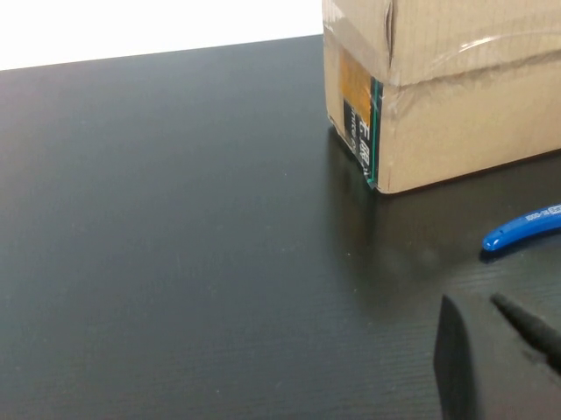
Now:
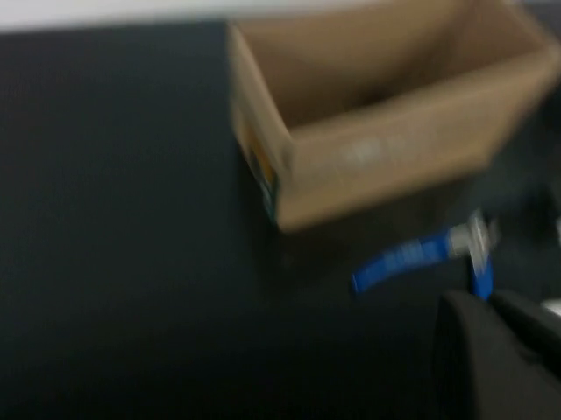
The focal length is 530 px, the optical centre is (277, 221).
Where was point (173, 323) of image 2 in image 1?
[250, 271]
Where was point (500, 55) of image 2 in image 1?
out of view
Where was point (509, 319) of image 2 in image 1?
on the gripper
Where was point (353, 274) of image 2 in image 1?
[483, 235]
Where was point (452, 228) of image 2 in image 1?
out of view
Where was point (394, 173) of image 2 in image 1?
[528, 125]
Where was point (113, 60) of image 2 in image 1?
[217, 78]
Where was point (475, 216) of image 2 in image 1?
out of view
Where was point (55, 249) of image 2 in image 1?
[129, 204]
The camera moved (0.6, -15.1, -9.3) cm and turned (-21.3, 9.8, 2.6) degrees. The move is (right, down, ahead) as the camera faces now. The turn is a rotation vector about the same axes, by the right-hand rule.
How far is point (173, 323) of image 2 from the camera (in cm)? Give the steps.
Match in image 1: (250, 271)
Lens distortion: small
Corrected for the turn = (250, 271) rotated by (21.3, -9.8, -2.6) degrees = (151, 72)
Shift in y = 72 - 323 = -251 px
Pixels from centre = 72 - 221 = -149 px
Depth = (focal length * move down - pixels from centre * move ahead) / shift = (530 * (-15.1) - (-149) * (-9.3)) / (-251) = (-8003 - 1385.7) / (-251) = -9388.7 / (-251) = 37.4 cm
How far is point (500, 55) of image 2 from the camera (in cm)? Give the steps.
Match in image 1: out of view, so can't triangulate
Estimated depth ≈ 39.0 cm
